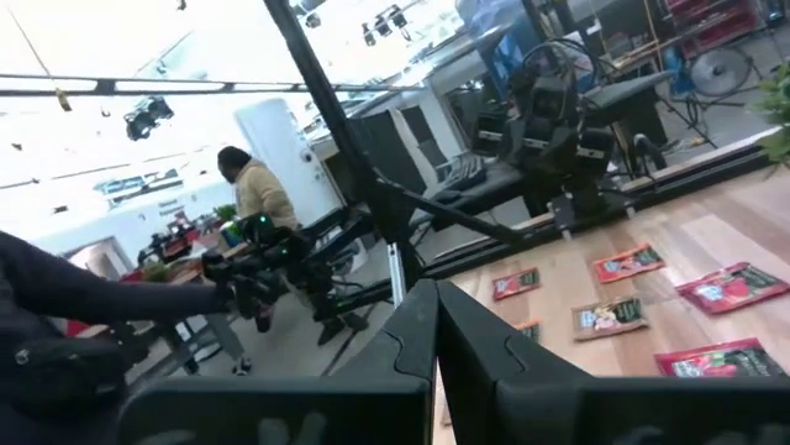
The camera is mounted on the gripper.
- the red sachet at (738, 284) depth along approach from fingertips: 252 mm.
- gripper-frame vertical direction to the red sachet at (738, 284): Down.
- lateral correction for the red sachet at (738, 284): Right by 328 mm.
